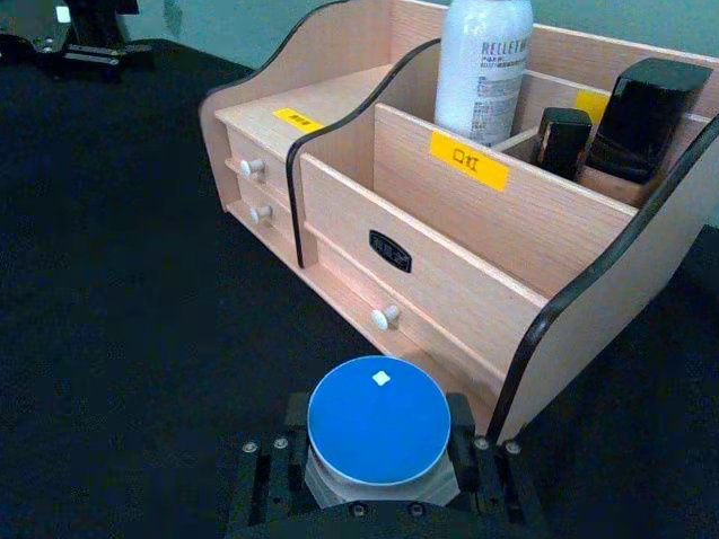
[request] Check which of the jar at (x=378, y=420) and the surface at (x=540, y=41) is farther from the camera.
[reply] the surface at (x=540, y=41)
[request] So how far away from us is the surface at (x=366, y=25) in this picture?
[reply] ~36.3 cm
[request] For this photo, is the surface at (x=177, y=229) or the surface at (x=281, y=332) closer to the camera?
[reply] the surface at (x=281, y=332)
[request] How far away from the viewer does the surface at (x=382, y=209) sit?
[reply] ~20.9 cm
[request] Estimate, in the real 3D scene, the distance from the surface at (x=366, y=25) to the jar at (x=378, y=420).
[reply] ~33.3 cm
